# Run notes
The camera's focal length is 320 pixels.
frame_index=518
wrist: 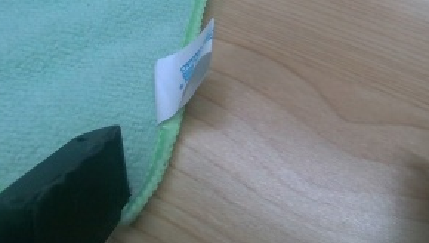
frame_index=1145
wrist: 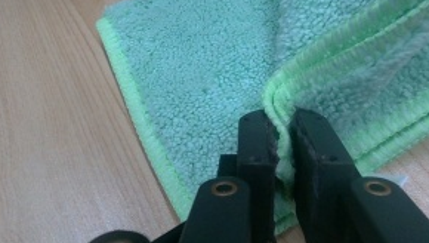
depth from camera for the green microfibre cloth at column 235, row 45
In this image, the depth of the green microfibre cloth at column 235, row 45 is roughly 14.2 centimeters.
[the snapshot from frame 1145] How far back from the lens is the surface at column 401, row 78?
From where the picture was taken, the surface at column 401, row 78 is about 9.3 centimeters away.
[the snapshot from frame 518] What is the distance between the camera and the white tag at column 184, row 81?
The distance between the lens and the white tag at column 184, row 81 is 9.7 centimeters.
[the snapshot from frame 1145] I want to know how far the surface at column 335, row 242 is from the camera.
The depth of the surface at column 335, row 242 is 7.3 centimeters.
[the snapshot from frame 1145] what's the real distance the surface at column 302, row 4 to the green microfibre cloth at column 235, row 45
Between the surface at column 302, row 4 and the green microfibre cloth at column 235, row 45, the distance is 4.3 centimeters.
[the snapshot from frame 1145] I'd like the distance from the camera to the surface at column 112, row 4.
Seen from the camera, the surface at column 112, row 4 lies at a depth of 17.5 centimeters.
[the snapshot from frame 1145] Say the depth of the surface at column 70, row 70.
Measured from the camera, the surface at column 70, row 70 is 16.1 centimeters away.
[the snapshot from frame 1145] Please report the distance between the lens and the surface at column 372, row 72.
The distance between the lens and the surface at column 372, row 72 is 8.9 centimeters.
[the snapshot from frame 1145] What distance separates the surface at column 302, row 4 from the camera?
Relative to the camera, the surface at column 302, row 4 sits at a depth of 10.4 centimeters.
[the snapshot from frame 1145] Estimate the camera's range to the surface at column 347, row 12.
The distance from the camera to the surface at column 347, row 12 is 9.4 centimeters.
